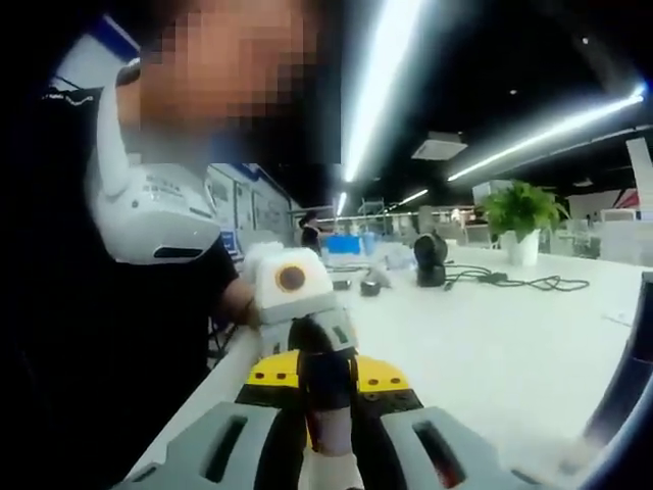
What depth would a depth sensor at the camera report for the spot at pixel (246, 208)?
325 cm.
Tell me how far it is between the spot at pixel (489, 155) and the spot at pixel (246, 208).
479 cm.
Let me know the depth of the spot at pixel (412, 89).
209 cm.
